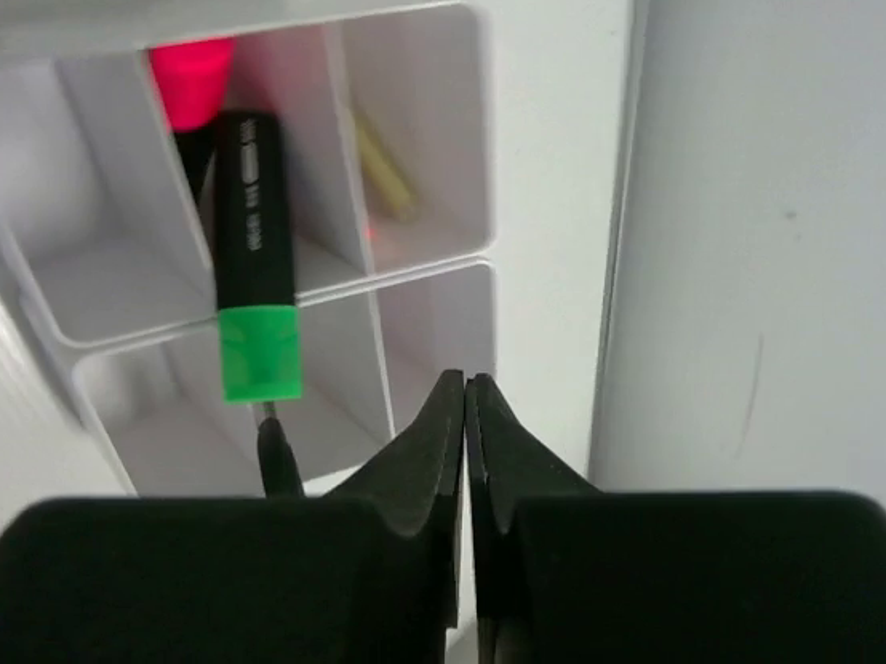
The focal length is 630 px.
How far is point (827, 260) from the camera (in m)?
0.53
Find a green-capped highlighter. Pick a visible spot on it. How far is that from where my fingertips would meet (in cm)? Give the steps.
Where the fingertips would meet: pixel (463, 379), depth ≈ 14.9 cm
Green-capped highlighter: pixel (259, 335), depth ≈ 21.2 cm
Forward = object depth - fingertip depth = 21.2 - 14.9 = 6.3 cm
Right of the fingertips ≈ -7.0 cm
Down from the fingertips ≈ -0.6 cm
Distance = √(forward² + right² + down²) = √(6.3² + (-7.0)² + (-0.6)²) = 9.4 cm
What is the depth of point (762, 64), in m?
0.50
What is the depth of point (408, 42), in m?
0.23
